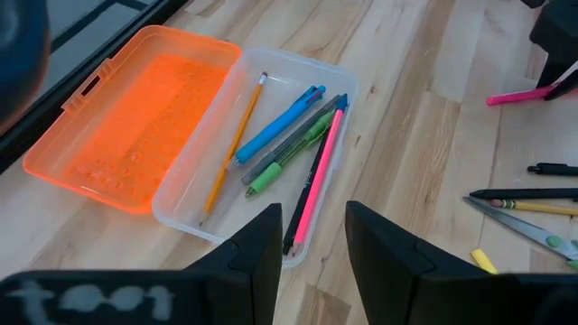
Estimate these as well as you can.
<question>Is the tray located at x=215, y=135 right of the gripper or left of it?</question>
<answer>left</answer>
